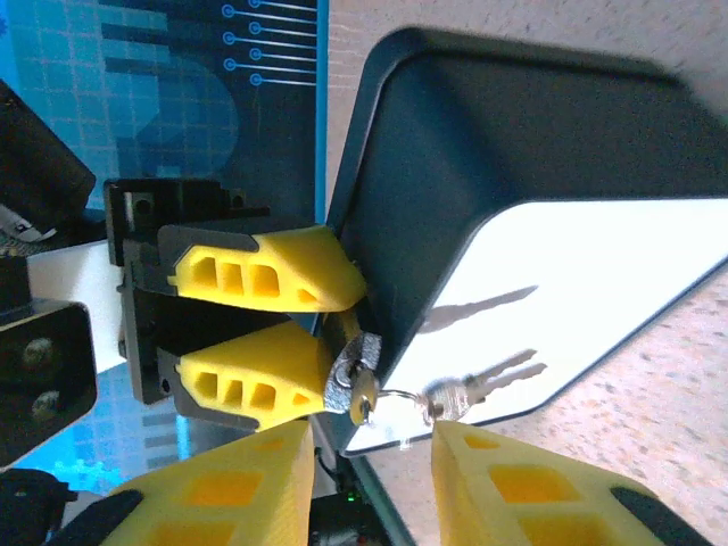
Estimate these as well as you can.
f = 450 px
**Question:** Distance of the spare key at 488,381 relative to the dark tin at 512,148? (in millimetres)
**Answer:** 95

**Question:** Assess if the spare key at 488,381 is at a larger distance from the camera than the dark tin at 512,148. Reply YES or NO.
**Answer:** YES

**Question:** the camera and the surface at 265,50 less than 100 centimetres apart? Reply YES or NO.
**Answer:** YES

